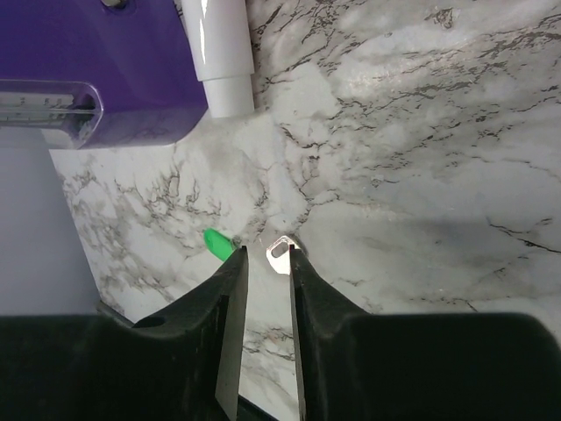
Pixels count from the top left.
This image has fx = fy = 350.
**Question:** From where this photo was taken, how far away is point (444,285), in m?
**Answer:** 0.155 metres

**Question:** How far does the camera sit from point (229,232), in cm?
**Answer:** 26.2 centimetres

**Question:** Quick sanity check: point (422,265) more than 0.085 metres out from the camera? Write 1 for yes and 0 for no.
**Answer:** 1

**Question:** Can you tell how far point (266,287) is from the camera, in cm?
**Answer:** 25.1 centimetres

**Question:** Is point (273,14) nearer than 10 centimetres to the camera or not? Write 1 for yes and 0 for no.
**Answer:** 0

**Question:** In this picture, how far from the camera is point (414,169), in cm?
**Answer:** 14.8 centimetres

